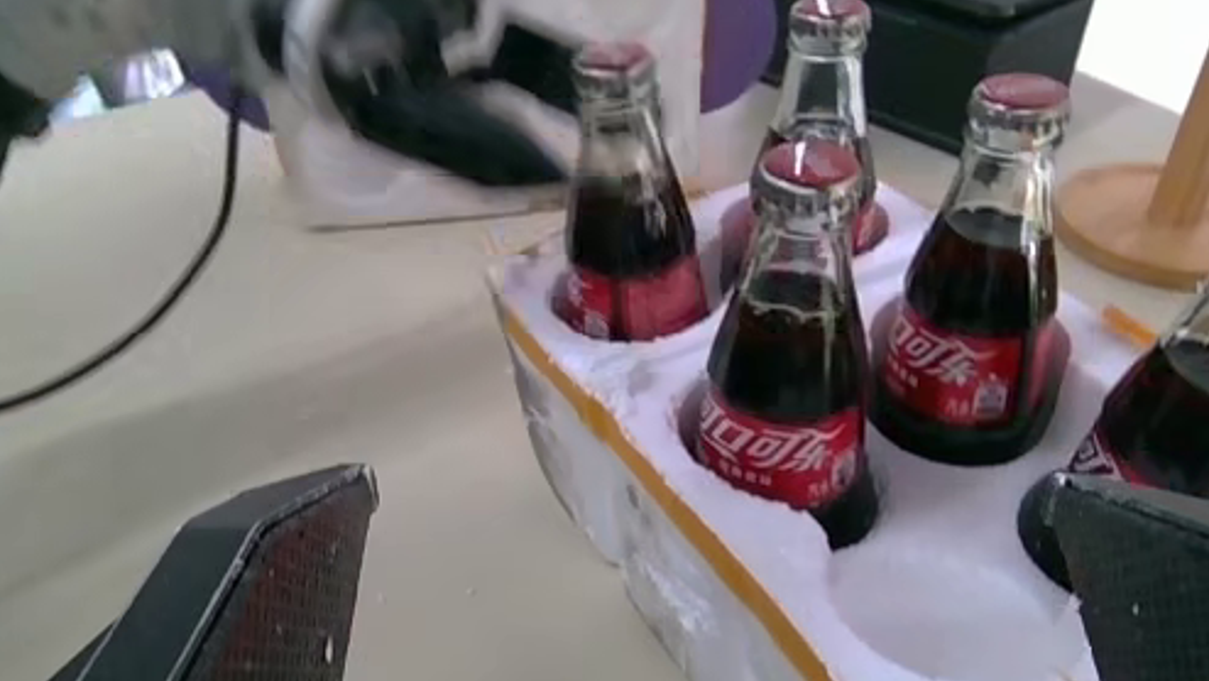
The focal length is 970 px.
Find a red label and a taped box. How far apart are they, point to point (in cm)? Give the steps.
Red label: pixel (803, 469), depth ≈ 27.6 cm
Taped box: pixel (906, 677), depth ≈ 22.4 cm
Gap in the image plane ≈ 4.9 cm
Depth gap = 27.6 − 22.4 = 5.2 cm
Distance = √(gap in the image plane² + depth gap²) = √(4.9² + 5.2²) = 7.1 cm
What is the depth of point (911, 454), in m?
0.318
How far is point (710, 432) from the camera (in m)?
0.286
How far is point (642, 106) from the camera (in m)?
0.305
